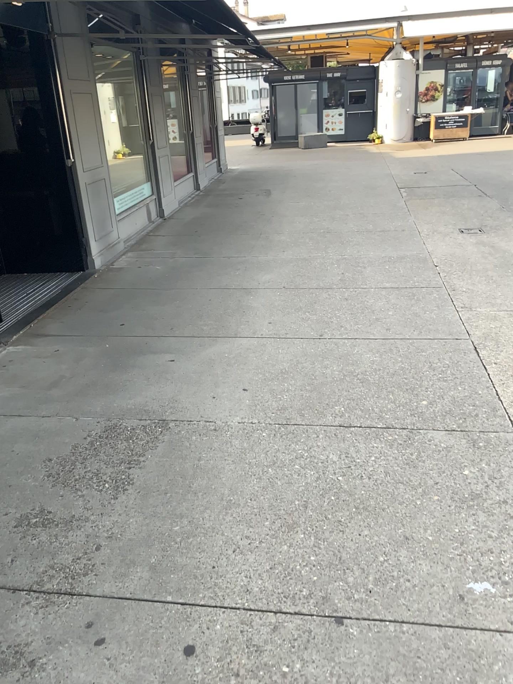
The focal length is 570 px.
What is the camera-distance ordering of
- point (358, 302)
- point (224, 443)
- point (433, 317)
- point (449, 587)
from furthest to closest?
point (358, 302) → point (433, 317) → point (224, 443) → point (449, 587)

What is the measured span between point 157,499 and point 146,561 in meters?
0.34

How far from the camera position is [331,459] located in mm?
2506

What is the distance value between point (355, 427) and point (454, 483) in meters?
0.57

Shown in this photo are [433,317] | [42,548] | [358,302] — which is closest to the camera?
[42,548]

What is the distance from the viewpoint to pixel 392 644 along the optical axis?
64.4 inches

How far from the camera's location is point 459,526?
6.76 ft

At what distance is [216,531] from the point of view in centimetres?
212

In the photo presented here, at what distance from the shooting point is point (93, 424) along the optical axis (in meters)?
2.91

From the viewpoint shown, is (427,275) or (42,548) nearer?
(42,548)

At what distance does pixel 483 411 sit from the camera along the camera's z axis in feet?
9.18

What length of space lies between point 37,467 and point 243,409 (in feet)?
3.38

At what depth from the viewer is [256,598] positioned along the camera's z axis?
1.82 metres

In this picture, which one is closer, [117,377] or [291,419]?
[291,419]

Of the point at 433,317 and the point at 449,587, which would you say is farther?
the point at 433,317

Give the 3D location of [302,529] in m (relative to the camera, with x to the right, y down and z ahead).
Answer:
(0.17, 0.72, 2.11)

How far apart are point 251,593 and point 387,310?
276 cm

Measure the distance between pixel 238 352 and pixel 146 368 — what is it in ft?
1.91

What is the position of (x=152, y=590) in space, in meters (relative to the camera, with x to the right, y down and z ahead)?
(-0.34, 0.84, 1.87)

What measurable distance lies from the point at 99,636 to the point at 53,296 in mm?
3712

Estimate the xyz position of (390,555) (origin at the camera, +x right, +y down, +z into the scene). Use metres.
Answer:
(0.46, 0.76, 1.95)

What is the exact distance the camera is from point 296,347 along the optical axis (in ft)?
12.1

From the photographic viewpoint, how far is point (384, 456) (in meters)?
2.49
